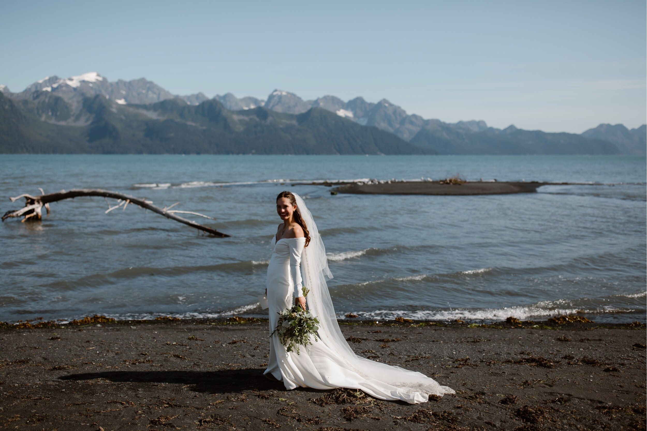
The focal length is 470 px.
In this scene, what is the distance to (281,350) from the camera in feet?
19.9

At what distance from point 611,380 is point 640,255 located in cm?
1397

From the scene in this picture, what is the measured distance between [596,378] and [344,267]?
9477mm

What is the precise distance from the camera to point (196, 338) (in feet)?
29.1

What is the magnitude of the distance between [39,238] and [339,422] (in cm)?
2033

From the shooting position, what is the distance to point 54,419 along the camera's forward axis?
517 cm

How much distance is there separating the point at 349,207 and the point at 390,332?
83.1 feet

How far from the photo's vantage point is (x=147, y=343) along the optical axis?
847 cm

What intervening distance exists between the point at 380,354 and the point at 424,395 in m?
2.17

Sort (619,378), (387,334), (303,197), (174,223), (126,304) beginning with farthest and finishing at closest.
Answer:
(303,197) > (174,223) > (126,304) > (387,334) > (619,378)

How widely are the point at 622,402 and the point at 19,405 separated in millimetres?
7476

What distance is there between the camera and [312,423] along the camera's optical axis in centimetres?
521

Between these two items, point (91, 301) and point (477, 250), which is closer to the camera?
point (91, 301)

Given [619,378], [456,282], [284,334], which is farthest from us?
[456,282]

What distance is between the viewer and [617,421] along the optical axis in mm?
5570

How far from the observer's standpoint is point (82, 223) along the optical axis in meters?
26.4

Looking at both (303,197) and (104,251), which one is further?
(303,197)

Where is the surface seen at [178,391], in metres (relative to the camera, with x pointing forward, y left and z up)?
(6.09, 1.88, -2.28)

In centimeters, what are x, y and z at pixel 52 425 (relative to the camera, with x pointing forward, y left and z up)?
(504, 291, -225)

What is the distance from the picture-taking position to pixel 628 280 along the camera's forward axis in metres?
14.5

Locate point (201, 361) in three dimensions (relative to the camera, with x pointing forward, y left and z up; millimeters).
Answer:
(7484, 1947, -2330)

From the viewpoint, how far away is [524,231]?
24156mm

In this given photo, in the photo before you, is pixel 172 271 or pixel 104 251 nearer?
pixel 172 271
